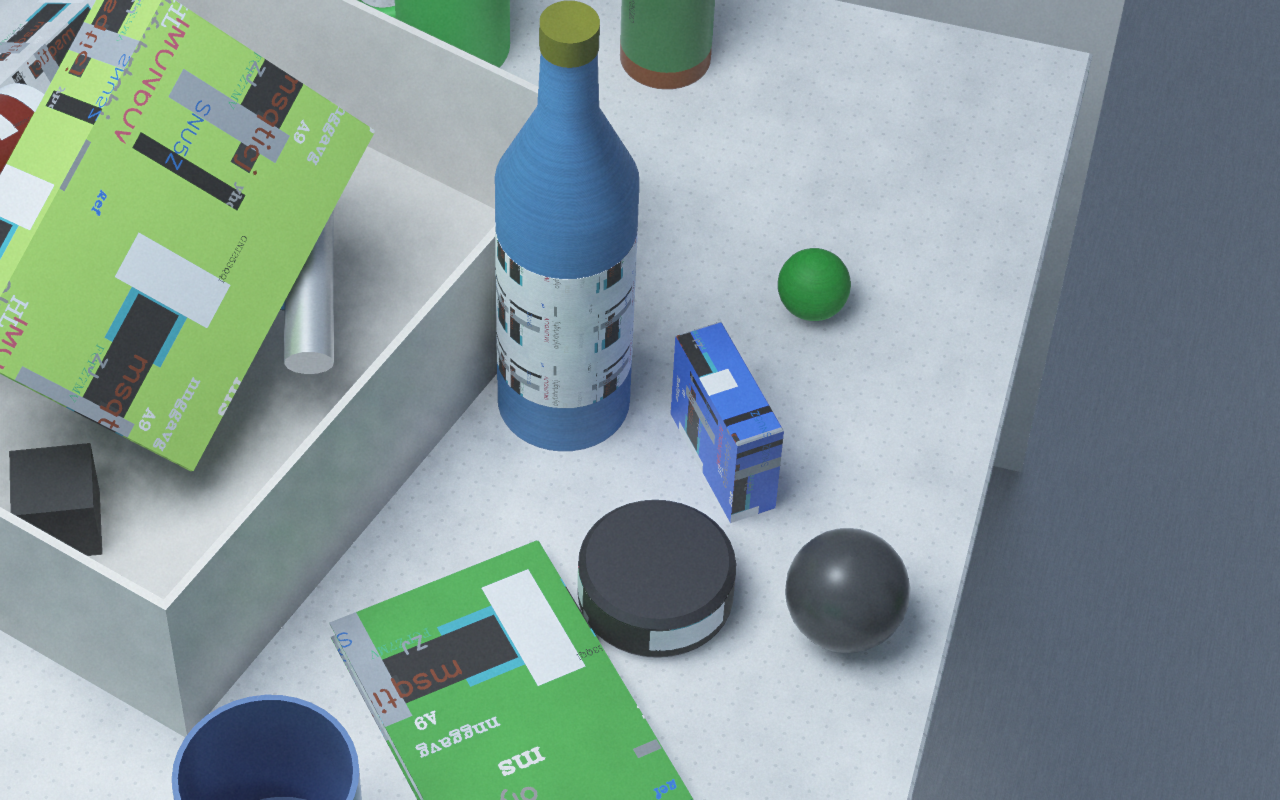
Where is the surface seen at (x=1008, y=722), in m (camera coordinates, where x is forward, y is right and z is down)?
(2.400, 0.299, 0.261)

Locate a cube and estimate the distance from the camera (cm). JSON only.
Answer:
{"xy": [58, 494], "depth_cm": 158.7}

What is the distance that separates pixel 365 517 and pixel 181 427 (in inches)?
4.48

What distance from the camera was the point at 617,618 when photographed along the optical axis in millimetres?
1566

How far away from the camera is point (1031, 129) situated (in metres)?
1.84

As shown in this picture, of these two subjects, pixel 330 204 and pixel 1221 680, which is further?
pixel 1221 680

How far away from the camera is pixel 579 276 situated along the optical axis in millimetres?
1555

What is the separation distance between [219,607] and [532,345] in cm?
22.7

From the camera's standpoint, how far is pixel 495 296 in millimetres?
1651

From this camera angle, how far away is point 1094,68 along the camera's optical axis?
2173 mm

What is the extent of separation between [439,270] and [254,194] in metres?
0.19

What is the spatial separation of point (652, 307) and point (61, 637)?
0.41 meters

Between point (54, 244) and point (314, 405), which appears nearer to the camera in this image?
point (54, 244)

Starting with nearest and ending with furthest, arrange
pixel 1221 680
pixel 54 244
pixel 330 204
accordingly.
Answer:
1. pixel 54 244
2. pixel 330 204
3. pixel 1221 680

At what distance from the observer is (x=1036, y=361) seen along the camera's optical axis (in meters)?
2.44

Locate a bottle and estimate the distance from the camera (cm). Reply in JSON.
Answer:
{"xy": [566, 251], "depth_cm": 153.8}

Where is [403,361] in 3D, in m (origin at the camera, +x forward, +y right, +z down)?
(1.578, -0.126, -0.021)

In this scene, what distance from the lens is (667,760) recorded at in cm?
153.3

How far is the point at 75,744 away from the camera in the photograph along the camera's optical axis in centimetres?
154.5
